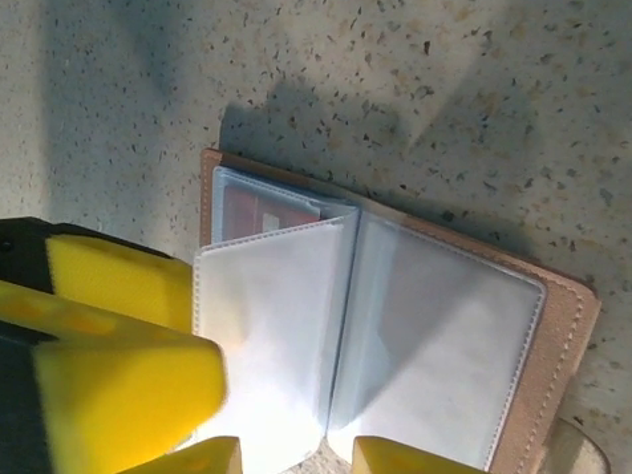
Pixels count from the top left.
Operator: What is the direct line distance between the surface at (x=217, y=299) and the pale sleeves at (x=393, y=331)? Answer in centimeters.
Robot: The direct distance between the surface at (x=217, y=299) and the pale sleeves at (x=393, y=331) works out to 6.0 cm.
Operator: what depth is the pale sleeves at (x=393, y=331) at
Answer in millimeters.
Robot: The pale sleeves at (x=393, y=331) is at a depth of 165 mm.
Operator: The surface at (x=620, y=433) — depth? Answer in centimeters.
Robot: The camera is separated from the surface at (x=620, y=433) by 13.7 cm.
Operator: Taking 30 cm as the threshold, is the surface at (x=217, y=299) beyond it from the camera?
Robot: No.
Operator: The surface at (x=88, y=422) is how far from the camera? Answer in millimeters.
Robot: The distance from the camera to the surface at (x=88, y=422) is 88 mm.
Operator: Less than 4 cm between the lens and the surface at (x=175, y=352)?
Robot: No.
